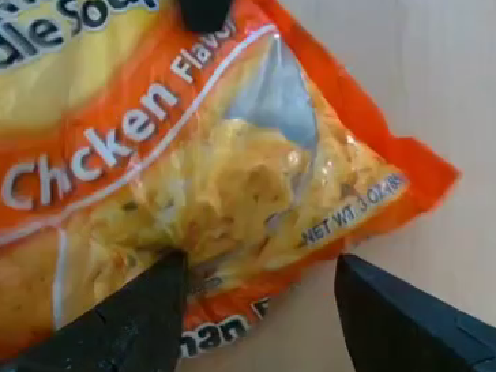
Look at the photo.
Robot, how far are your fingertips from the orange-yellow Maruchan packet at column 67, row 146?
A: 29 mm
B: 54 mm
B
